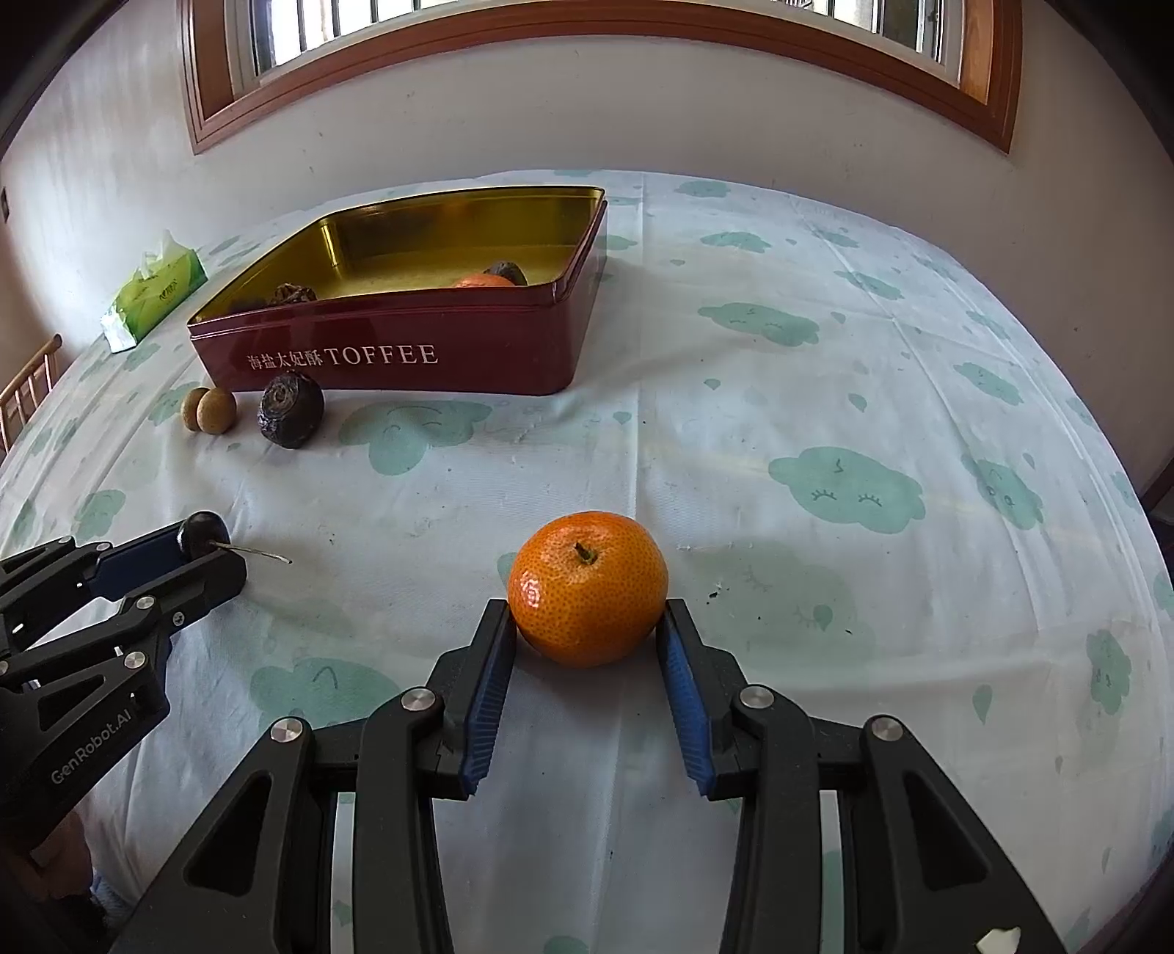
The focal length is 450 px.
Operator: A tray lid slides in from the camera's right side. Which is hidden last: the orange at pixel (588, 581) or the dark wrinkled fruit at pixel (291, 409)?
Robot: the dark wrinkled fruit
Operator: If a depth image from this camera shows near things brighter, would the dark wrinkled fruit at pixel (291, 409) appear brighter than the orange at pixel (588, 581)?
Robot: no
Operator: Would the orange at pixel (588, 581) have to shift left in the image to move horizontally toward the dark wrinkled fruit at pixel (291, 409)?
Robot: yes
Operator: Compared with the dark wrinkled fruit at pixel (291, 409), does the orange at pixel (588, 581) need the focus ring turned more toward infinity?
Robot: no
